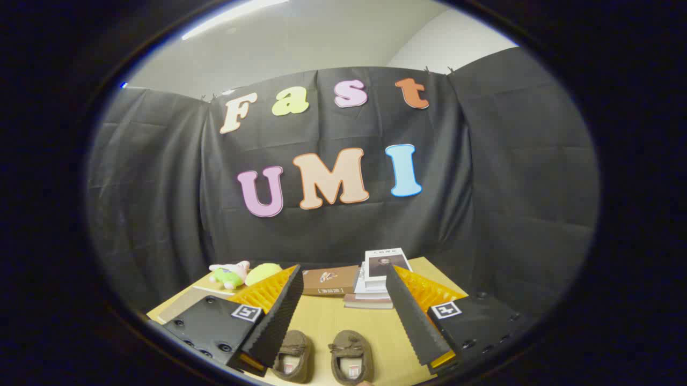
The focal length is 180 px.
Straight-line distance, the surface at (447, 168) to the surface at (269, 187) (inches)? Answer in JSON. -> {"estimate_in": 40.3}
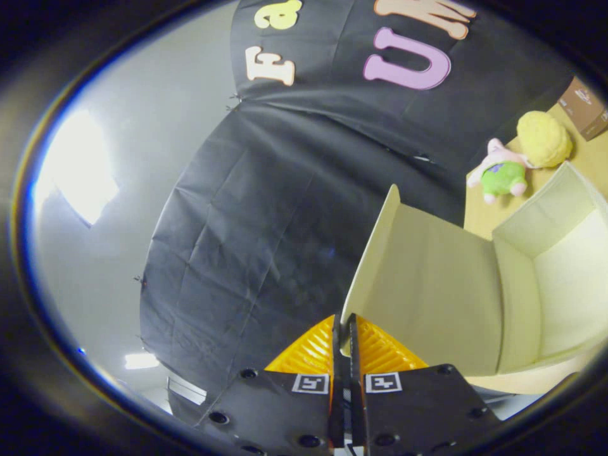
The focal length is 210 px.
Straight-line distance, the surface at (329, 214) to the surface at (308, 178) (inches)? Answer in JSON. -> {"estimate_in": 8.6}
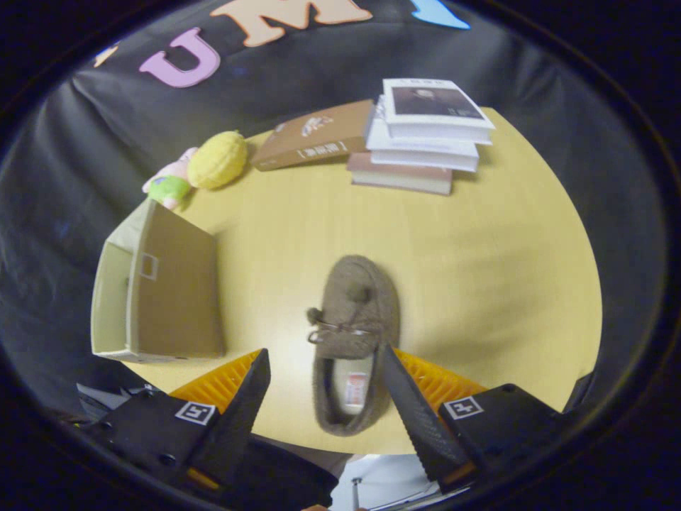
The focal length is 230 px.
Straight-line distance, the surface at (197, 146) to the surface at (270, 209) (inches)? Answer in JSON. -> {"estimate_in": 28.8}
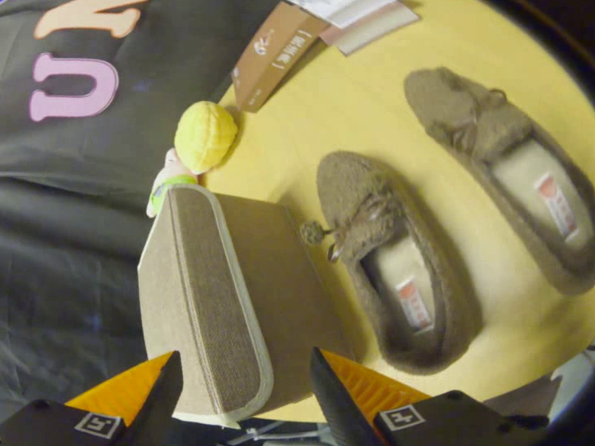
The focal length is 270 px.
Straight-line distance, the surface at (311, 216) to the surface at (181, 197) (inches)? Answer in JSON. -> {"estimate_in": 6.5}
